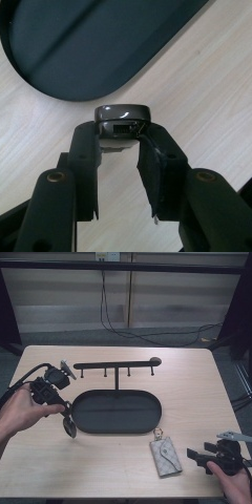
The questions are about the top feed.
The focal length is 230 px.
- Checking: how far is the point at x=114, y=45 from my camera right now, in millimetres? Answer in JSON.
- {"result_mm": 254}
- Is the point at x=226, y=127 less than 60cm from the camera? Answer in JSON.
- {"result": true}
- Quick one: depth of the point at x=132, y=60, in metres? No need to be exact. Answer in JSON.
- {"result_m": 0.26}
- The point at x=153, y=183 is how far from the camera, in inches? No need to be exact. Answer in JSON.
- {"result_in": 3}
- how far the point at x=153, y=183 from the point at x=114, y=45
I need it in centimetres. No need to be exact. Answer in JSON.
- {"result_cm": 20}
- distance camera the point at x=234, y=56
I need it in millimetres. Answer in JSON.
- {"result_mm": 280}
